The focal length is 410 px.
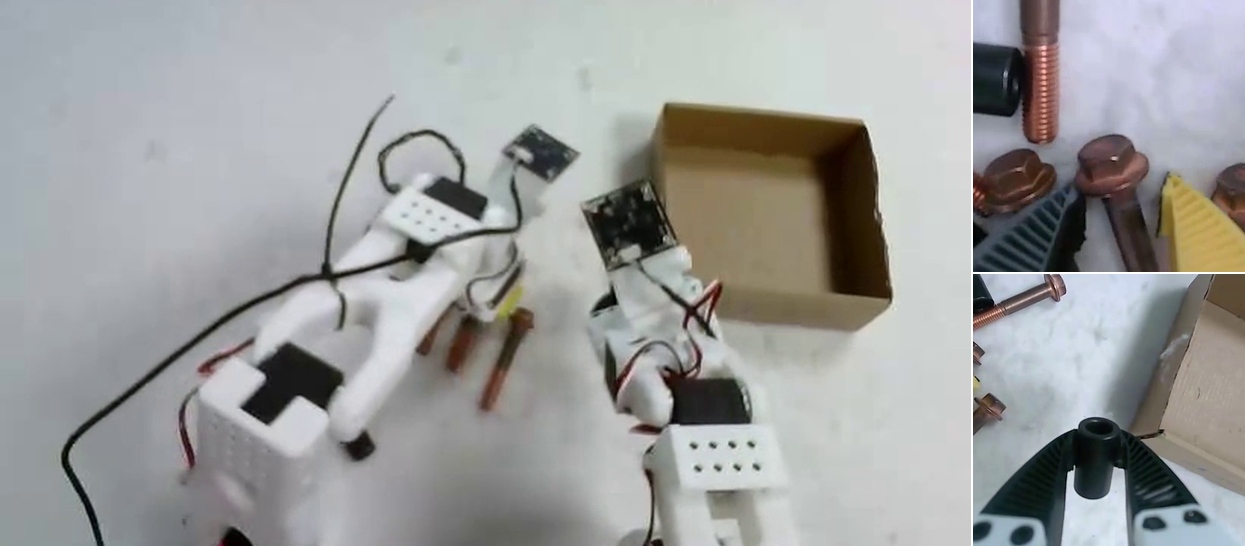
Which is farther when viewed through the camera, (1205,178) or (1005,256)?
(1205,178)

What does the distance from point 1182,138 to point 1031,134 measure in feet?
0.141

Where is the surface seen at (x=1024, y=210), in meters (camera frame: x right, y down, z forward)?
(-0.022, 0.020, 0.109)

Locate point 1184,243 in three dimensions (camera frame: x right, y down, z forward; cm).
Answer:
(1.8, 2.5, 9.7)

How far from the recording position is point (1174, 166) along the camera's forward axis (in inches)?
4.76

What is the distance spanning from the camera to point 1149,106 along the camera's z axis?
115mm

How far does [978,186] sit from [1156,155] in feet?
0.171

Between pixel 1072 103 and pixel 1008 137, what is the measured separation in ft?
0.071

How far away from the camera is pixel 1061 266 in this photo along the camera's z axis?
101 mm

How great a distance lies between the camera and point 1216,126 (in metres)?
0.116

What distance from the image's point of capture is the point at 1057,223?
0.337ft

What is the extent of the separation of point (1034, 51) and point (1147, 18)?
0.102ft

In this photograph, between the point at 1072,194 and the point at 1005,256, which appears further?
the point at 1072,194

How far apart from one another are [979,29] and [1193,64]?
0.058 meters

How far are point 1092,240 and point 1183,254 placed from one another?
0.043 m

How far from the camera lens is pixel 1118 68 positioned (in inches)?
4.39

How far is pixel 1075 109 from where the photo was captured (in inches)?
4.56

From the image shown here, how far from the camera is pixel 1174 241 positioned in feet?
0.323

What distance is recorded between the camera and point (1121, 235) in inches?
4.67

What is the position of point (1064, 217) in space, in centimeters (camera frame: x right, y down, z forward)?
(-1.1, 2.1, 10.6)
